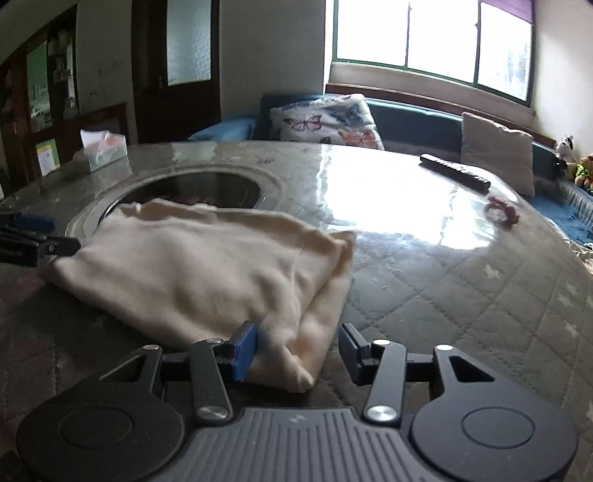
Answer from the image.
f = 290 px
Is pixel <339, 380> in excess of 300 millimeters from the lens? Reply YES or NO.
NO.

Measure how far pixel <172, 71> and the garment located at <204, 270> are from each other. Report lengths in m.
Roughly 2.75 meters in a straight line.

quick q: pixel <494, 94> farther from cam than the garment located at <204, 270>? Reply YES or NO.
YES.

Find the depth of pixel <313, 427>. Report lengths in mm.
That's 50 millimeters.

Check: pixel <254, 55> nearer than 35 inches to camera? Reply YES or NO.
NO.

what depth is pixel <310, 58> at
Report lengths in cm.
Estimated at 170 centimeters.

